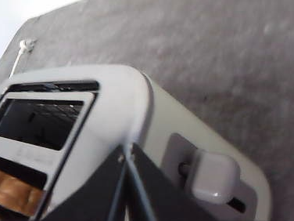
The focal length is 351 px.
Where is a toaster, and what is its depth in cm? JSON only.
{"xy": [128, 110], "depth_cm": 20.8}
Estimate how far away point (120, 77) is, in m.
0.231
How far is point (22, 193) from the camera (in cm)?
23.3
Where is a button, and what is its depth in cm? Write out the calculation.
Location: (213, 178)
Edge pixels: (208, 202), (220, 154)
Size in pixels = √((220 − 208)² + (202 − 154)²) = 49 px
True size ≈ 2.8 cm
Distance = focal length × true size / size in pixels = 351 × 2.8 / 49 = 20.1 cm
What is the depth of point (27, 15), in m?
1.067
